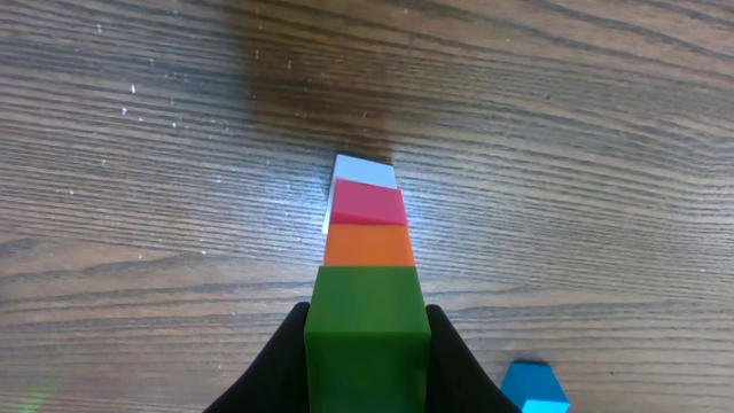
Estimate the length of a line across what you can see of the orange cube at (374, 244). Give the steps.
Physical size ≈ 2.5 cm
Edge pixels: (327, 244), (410, 244)
Size in the image = 410 - 327 = 83 px
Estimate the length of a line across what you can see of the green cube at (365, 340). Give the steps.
Physical size ≈ 2.8 cm
Edge pixels: (305, 340), (429, 340)
Size in the image = 429 - 305 = 124 px
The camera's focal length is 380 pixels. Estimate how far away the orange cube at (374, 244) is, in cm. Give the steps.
Distance from the camera = focal length × physical size / size in the image = 380 × 2.5 / 83 = 11.4 cm
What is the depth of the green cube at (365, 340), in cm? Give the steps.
Distance from the camera = focal length × physical size / size in the image = 380 × 2.8 / 124 = 8.6 cm
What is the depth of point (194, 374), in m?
0.227
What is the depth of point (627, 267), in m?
0.198
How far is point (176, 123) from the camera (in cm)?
15.9
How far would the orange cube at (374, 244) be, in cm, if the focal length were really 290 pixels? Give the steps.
Distance from the camera = focal length × physical size / size in the image = 290 × 2.5 / 83 = 8.7 cm
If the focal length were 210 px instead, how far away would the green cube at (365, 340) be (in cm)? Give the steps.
Distance from the camera = focal length × physical size / size in the image = 210 × 2.8 / 124 = 4.7 cm
